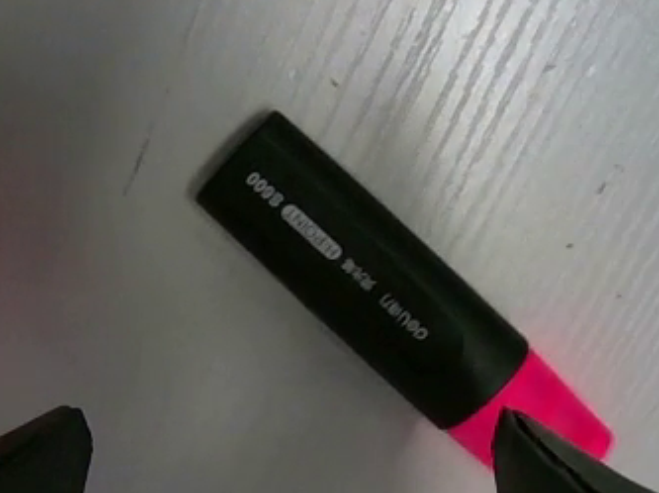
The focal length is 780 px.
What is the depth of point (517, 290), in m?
0.172
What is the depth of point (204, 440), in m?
0.180
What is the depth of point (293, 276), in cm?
15.5
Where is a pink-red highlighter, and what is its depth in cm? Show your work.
Pixel: (323, 234)
Edge pixels: (366, 359), (450, 269)
Apparent span = sqrt((450 - 366)**2 + (359 - 269)**2) = 123 px
Real span ~ 2.5 cm
Distance from the camera = focal length * real span / apparent span = 780 * 2.5 / 123 = 15.9 cm
